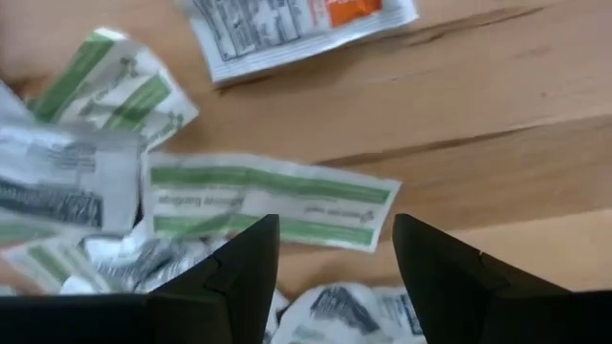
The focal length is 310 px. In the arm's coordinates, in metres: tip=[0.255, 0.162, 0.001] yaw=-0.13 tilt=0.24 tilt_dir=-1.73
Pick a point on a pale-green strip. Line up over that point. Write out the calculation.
Pale-green strip: at (58, 96)
Spot straight below the gripper: (339, 207)
Offset right in the picture ≈ -0.085 m
Offset up in the picture ≈ 0.043 m
Picture right, in the arm's axes = (cos(yaw), sin(yaw)) = (cos(-0.13), sin(-0.13)) = (0.992, -0.130)
Picture up, in the arm's axes = (-sin(yaw), cos(yaw)) = (0.130, 0.992)
Move = offset right * picture right + offset up * picture up = -0.085 * (0.992, -0.130) + 0.043 * (0.130, 0.992) = (-0.079, 0.054) m
Goal = tip + move = (0.255, 0.162) + (-0.079, 0.054) = (0.176, 0.216) m
Length of the move = sqrt((-0.079)^2 + 0.054^2) = 0.096 m
Lined up before the move (within 0.02 m)? 0.096 >= 0.02, so no
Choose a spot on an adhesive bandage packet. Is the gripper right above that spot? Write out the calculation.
Adhesive bandage packet: at (116, 91)
Spot straight below the gripper: (339, 207)
Offset right in the picture ≈ -0.066 m
Offset up in the picture ≈ 0.046 m
Picture right, in the arm's axes = (cos(yaw), sin(yaw)) = (cos(-0.13), sin(-0.13)) = (0.992, -0.130)
Picture up, in the arm's axes = (-sin(yaw), cos(yaw)) = (0.130, 0.992)
Move = offset right * picture right + offset up * picture up = -0.066 * (0.992, -0.130) + 0.046 * (0.130, 0.992) = (-0.059, 0.054) m
Goal = tip + move = (0.255, 0.162) + (-0.059, 0.054) = (0.196, 0.216) m
Length of the move = sqrt((-0.059)^2 + 0.054^2) = 0.080 m
Lined up (within 0.02 m)? 0.080 >= 0.02, so no
